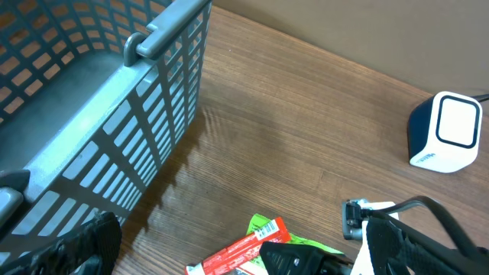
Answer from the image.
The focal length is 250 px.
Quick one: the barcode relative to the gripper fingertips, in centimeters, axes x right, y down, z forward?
(3.5, 9.3, 24.8)
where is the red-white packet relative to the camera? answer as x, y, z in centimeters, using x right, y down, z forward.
(-0.4, 15.5, 33.6)
